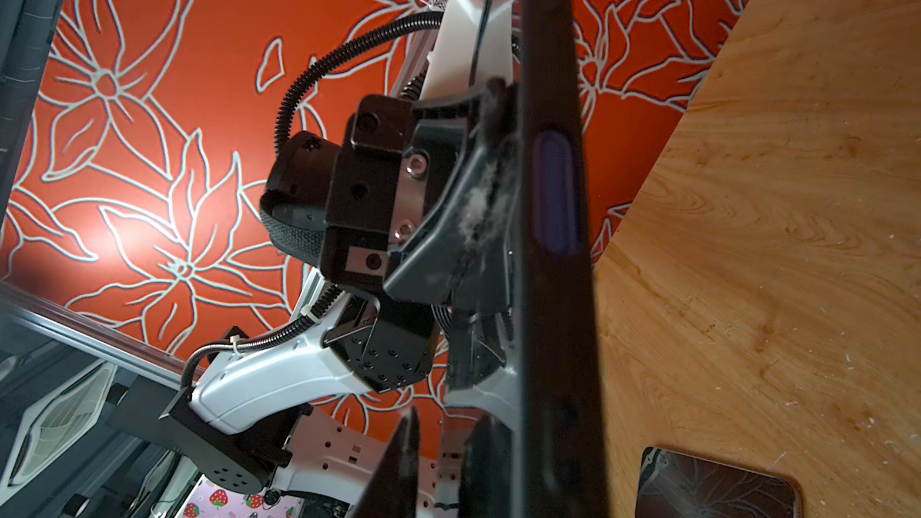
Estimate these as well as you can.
**How much left-right adjustment before the fingers are lined up with the phone?**
21.3 centimetres right, approximately.

**What distance separates the phone from the camera?**
About 31.7 centimetres.

